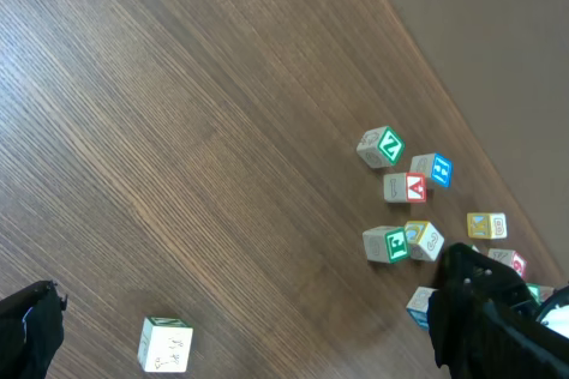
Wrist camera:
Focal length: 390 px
1. Does the right side of the frame lie nearer to the pale cube @ (424, 236) than the left side does?
yes
2. To look directly at the green-faced cube @ (387, 248), should a person facing the camera head-on turn right or left?
left
3. Is the statement 'the green-faced cube @ (387, 248) is to the right of the gripper, as the camera sees it' true or false?
true
4. To put the pale cube @ (424, 236) at the image centre by turning the camera, should the camera turn left or right?
right
